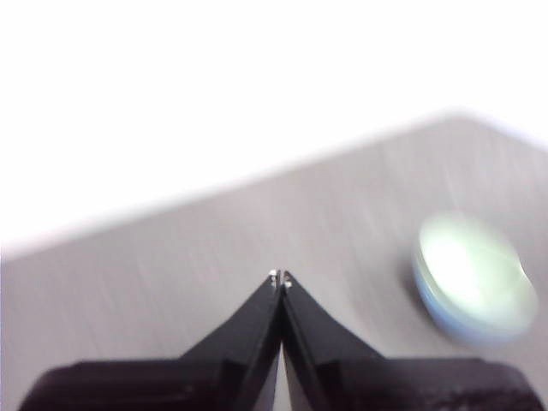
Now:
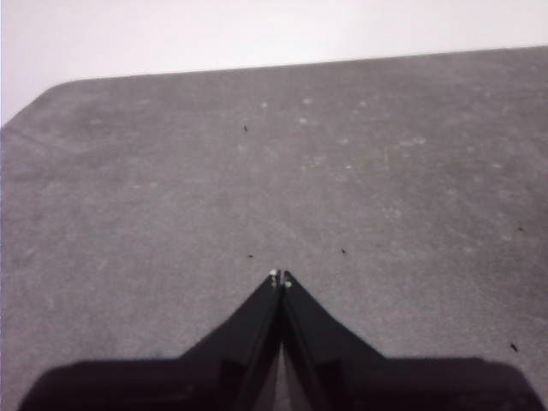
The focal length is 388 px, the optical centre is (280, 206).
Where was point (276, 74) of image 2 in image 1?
[117, 244]
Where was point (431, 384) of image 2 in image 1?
on the gripper
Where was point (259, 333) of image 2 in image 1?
on the gripper
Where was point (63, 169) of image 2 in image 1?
out of view
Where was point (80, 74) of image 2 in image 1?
out of view
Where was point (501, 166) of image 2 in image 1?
hidden
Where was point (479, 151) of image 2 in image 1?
hidden
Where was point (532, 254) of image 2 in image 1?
out of view
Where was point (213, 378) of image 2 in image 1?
on the gripper
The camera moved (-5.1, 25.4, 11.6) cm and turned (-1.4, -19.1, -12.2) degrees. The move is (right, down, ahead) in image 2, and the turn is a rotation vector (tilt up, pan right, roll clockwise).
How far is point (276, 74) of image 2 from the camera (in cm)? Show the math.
In image 1: (117, 244)
Lens distortion: small
Corrected for the turn = (117, 244) rotated by (1.4, 19.1, 12.2) degrees = (251, 212)
Disparity in y = 212 - 74 = 138 px
Pixels from centre = 212 - 206 = 6 px
Depth = (focal length * move down - pixels from centre * move ahead) / disparity = (388 * 25.4 - 6 * 11.6) / 138 = (9855.2 - 69.6) / 138 = 9785.6 / 138 = 70.9 cm
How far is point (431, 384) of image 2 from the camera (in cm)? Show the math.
In image 1: it moves with the camera, so can't triangulate
Estimated depth ≈ 5.3 cm
